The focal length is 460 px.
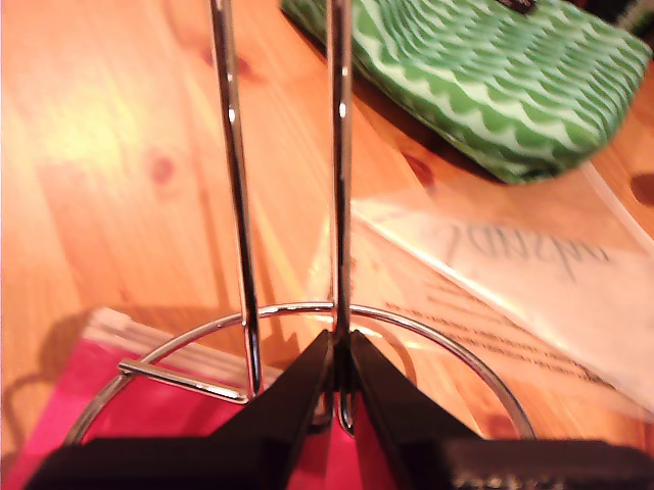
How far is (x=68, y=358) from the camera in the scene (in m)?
0.193

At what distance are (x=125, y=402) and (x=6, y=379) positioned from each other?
48mm

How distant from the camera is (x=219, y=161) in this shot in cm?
24.8

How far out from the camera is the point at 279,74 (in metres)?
0.282

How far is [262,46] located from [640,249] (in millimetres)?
261

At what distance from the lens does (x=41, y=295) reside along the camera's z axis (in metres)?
0.202

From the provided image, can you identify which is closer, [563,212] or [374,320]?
[374,320]

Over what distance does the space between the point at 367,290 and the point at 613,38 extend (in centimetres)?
24.0

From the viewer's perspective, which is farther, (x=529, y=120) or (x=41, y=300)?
(x=529, y=120)

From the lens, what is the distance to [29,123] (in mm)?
235

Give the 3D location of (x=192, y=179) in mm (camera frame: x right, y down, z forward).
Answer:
(-73, -36, 241)

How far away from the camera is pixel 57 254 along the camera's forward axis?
0.211 meters

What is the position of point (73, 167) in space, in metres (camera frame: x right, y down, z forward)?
(-0.129, -0.039, 0.230)

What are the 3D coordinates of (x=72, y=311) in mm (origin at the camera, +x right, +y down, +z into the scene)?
(-114, 28, 202)

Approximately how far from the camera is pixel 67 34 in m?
0.263

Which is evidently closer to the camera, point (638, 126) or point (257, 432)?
point (257, 432)

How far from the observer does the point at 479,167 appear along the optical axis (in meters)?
0.282

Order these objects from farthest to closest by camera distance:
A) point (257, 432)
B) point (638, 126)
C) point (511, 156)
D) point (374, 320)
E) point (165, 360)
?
point (638, 126)
point (511, 156)
point (374, 320)
point (165, 360)
point (257, 432)

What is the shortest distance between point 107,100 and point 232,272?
0.392 ft

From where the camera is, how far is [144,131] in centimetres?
24.7

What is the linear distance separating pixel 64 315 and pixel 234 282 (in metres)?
0.073

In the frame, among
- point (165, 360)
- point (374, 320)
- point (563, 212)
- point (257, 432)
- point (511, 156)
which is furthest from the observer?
point (563, 212)

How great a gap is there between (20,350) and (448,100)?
0.233m
